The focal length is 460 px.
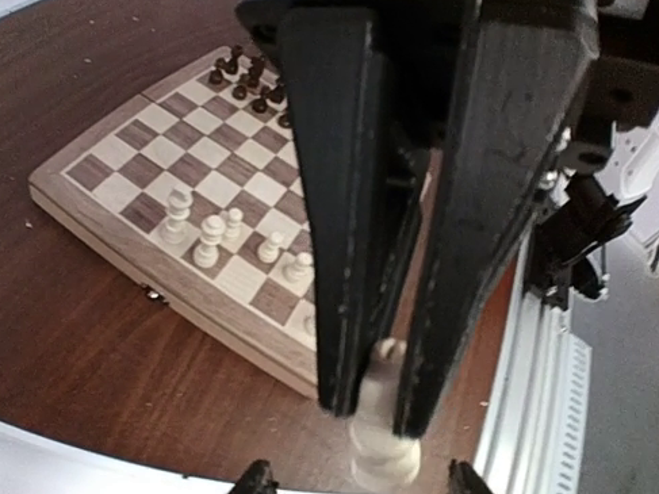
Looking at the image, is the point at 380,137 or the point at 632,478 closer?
the point at 380,137

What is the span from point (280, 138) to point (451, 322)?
0.385 metres

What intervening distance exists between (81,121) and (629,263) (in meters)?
0.781

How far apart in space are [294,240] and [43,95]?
0.986 ft

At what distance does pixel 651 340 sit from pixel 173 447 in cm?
63.0

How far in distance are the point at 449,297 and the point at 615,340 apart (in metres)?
0.565

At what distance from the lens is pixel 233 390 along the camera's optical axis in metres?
0.310

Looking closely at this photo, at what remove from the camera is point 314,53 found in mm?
78

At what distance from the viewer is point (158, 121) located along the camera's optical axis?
38.8 cm

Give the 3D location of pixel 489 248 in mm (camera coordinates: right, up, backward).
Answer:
(26, 0, -70)

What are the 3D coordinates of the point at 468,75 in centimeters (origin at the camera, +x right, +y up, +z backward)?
(2.2, 2.8, -6.7)

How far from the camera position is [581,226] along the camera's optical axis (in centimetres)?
48.0

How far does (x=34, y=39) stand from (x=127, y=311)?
0.365m

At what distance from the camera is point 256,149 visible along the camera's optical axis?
1.359ft

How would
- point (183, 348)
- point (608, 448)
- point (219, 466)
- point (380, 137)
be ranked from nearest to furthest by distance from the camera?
point (380, 137) < point (219, 466) < point (183, 348) < point (608, 448)

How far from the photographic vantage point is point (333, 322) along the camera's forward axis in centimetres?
8.4

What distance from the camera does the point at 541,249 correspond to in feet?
1.719

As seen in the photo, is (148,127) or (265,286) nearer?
(265,286)

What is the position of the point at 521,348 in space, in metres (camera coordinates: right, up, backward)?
(0.198, -0.105, -0.435)

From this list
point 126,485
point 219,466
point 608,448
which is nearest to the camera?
point 126,485

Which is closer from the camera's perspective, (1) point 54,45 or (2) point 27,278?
(2) point 27,278

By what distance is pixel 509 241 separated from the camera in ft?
0.240

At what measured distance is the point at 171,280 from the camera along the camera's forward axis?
0.312 metres
